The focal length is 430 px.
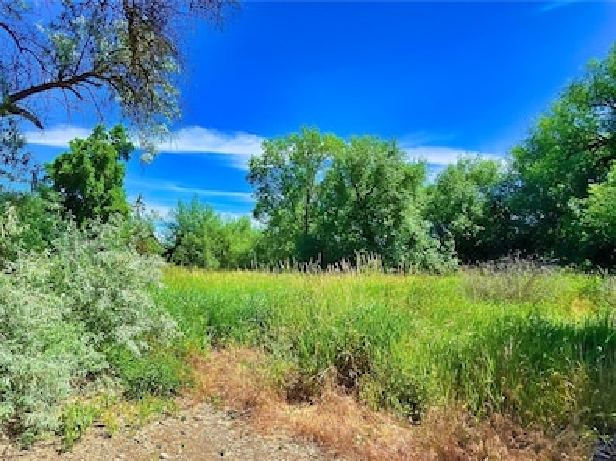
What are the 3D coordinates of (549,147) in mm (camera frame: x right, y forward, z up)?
(10149, 20566, 3598)

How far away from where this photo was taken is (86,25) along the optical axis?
6.18 metres

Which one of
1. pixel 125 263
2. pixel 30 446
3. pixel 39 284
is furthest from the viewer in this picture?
pixel 125 263

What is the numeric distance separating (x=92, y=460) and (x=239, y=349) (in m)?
2.24

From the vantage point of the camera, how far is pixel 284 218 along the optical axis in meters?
27.0

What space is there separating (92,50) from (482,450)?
709 cm

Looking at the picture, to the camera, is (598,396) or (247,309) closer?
(598,396)

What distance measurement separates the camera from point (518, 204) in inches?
843

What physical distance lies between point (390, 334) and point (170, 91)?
17.3 feet

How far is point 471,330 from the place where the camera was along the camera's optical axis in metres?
4.16

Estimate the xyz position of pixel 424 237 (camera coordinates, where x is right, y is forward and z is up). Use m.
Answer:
(5.41, 21.91, -0.34)

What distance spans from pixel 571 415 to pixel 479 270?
7132mm

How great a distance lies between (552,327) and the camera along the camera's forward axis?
413 centimetres

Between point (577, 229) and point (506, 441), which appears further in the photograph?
point (577, 229)

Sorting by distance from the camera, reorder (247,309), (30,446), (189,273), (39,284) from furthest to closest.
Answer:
(189,273) → (247,309) → (39,284) → (30,446)

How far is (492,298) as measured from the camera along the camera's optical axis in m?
7.67

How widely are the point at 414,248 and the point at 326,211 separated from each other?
4.99 meters

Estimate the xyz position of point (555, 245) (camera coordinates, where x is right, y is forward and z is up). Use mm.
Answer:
(10071, 19934, -619)

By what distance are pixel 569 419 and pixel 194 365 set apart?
10.5 ft

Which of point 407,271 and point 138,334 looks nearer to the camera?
point 138,334

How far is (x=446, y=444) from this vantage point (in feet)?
9.57

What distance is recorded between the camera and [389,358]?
380 centimetres

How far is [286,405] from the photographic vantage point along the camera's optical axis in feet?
12.1
